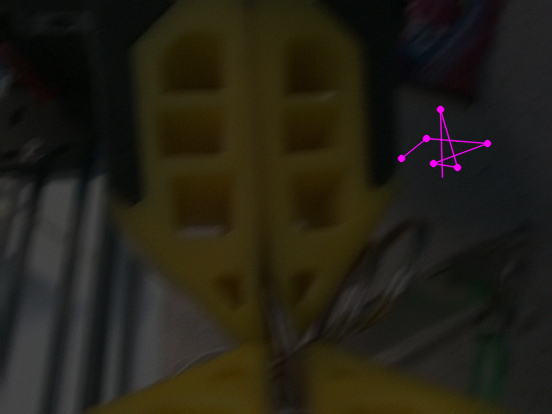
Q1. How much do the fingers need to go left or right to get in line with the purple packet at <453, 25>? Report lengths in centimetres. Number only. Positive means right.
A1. 11.4

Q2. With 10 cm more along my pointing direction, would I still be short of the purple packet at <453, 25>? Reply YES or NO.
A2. YES

